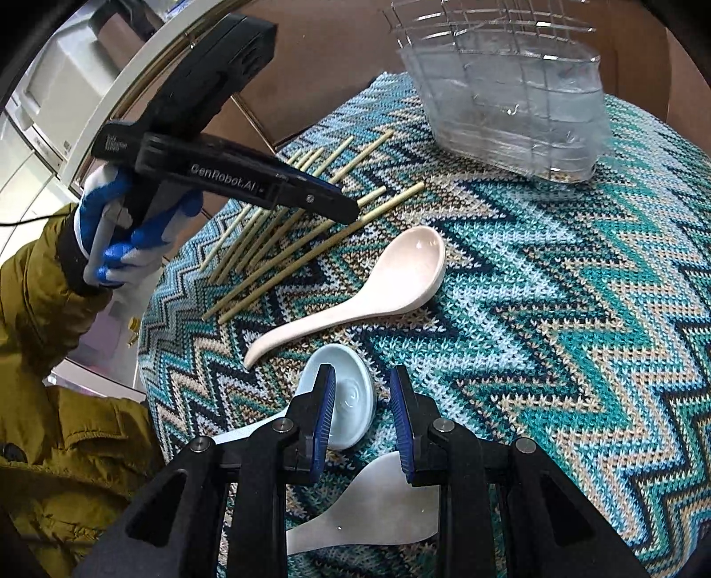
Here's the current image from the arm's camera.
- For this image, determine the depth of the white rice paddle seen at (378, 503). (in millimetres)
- roughly 95 mm
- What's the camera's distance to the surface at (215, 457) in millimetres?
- roughly 61 mm
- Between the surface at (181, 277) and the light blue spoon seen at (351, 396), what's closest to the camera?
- the light blue spoon seen at (351, 396)
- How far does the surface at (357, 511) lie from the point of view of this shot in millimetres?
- roughly 96 mm
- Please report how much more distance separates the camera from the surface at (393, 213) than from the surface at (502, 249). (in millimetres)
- roughly 46 mm
